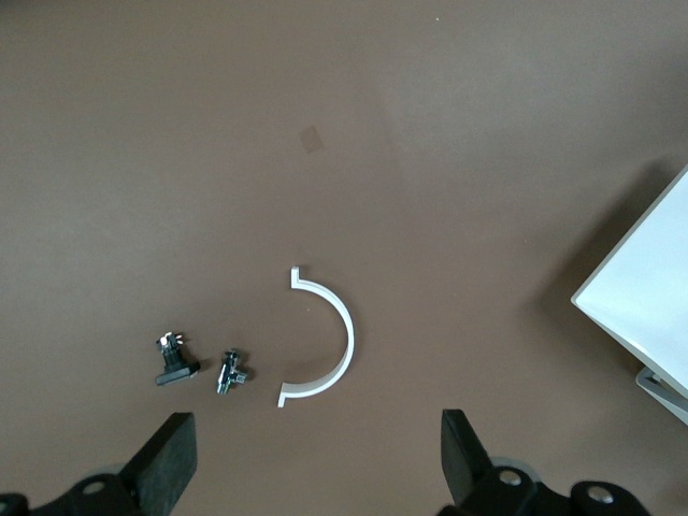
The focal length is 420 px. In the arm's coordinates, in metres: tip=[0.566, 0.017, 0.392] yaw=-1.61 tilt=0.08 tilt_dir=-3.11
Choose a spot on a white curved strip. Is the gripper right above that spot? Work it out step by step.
White curved strip: at (306, 389)
Going straight down, the gripper lands at: (338, 259)
Offset right in the image ≈ -0.047 m
Offset up in the image ≈ -0.178 m
Image right, in the arm's axes = (cos(yaw), sin(yaw)) = (cos(-1.61), sin(-1.61)) = (-0.039, -0.999)
Image up, in the arm's axes = (-sin(yaw), cos(yaw)) = (0.999, -0.039)
Move = offset right × image right + offset up × image up = -0.047 × (-0.039, -0.999) + (-0.178) × (0.999, -0.039) = (-0.176, 0.054) m
Target = tip + move = (0.566, 0.017) + (-0.176, 0.054) = (0.390, 0.071) m
Length of the move = √((-0.176)² + 0.054²) = 0.184 m
Lined up (within 0.02 m)? 0.184 ≥ 0.02, so no
